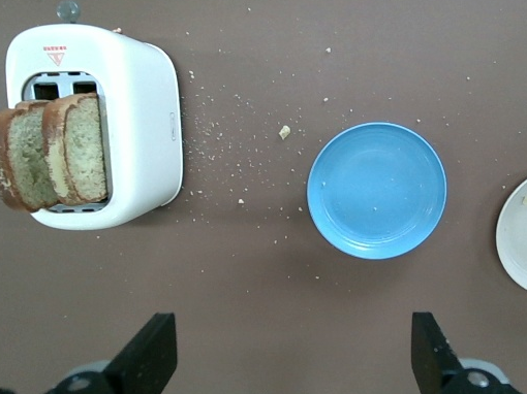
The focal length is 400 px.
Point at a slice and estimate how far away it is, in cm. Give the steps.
Pixel: (20, 171)
Edges: (15, 107), (26, 210)
Span in pixels = √((26 - 15)² + (210 - 107)²) = 104 px
Real span ≈ 9.6 cm
Depth = focal length · real span / span in pixels = 400 · 9.6 / 104 = 36.9 cm
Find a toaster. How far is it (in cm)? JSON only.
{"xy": [61, 60], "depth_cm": 41.1}
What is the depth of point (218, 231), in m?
0.598
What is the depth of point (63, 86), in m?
0.419
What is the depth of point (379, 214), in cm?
58.5
